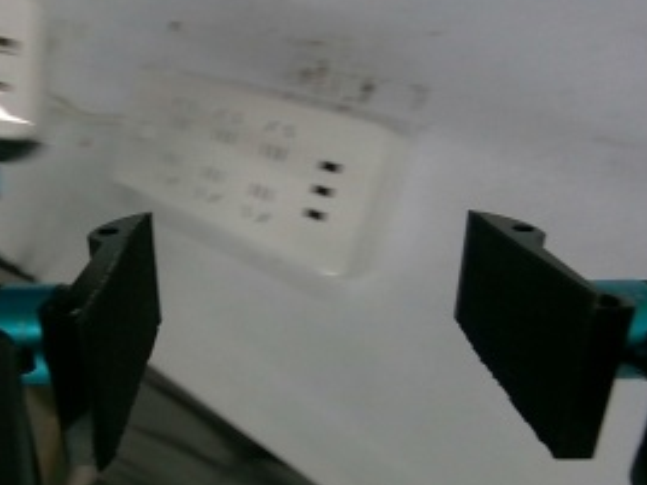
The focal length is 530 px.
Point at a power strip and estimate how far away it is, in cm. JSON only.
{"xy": [271, 165], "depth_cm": 31.4}
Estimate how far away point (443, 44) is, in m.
0.28
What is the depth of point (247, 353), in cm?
35.7
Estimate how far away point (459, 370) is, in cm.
27.3
